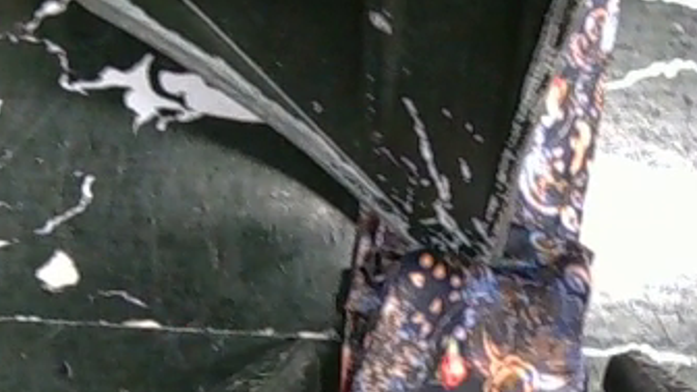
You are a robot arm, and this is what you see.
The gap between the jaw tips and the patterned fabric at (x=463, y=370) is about 1.4 cm.
